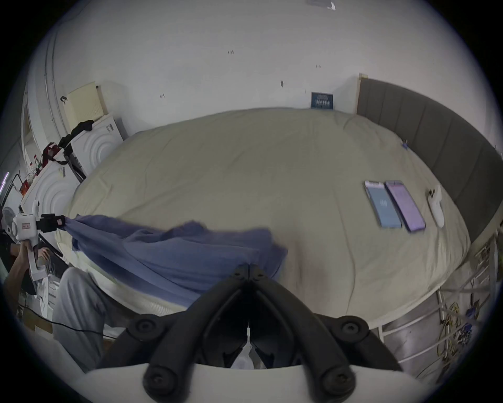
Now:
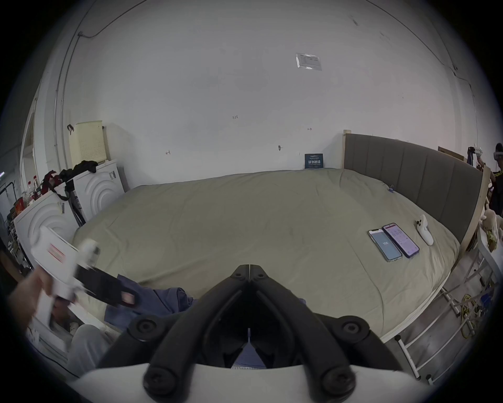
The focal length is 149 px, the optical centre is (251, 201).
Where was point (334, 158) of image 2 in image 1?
[346, 102]
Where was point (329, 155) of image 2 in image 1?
[340, 97]
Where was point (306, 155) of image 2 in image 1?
[314, 94]
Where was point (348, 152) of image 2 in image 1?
[362, 98]
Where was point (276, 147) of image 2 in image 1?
[278, 83]
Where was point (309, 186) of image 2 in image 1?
[306, 123]
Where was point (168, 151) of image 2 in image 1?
[162, 95]
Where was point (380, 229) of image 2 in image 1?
[380, 183]
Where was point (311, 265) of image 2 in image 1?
[273, 208]
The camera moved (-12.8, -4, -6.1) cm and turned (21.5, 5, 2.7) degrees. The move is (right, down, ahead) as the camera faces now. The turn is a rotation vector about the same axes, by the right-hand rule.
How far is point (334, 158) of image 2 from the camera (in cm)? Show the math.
In image 1: (346, 102)
Lens distortion: too large to triangulate
Depth ≈ 118.7 cm
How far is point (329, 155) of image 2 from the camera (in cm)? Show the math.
In image 1: (340, 97)
Lens distortion: too large to triangulate
Depth ≈ 117.6 cm
